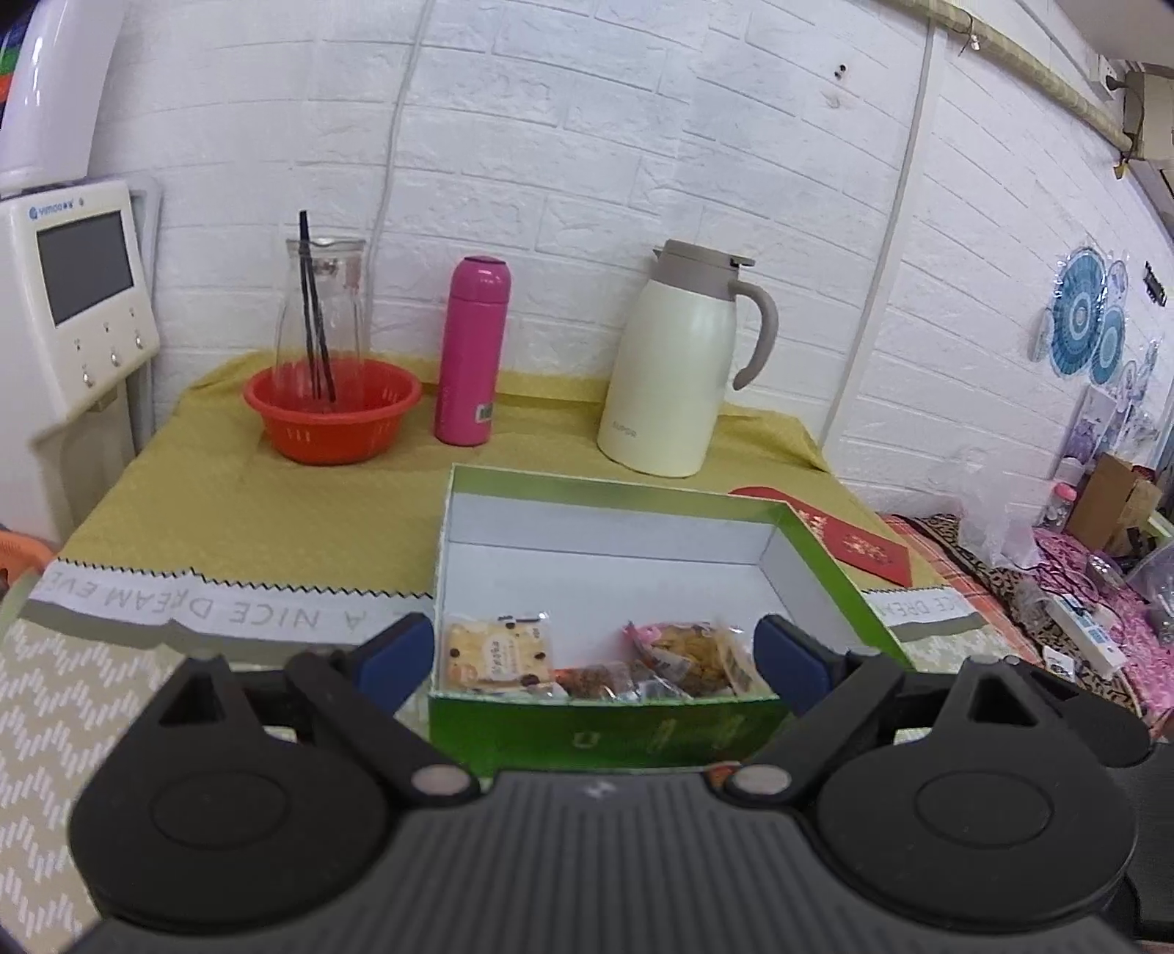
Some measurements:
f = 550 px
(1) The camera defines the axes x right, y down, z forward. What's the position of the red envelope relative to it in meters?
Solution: (0.263, 0.058, 0.560)
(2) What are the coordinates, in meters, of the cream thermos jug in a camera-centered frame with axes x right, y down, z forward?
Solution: (0.079, -0.135, 0.558)
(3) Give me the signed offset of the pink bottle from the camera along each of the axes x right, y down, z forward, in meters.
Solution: (-0.131, -0.140, 0.525)
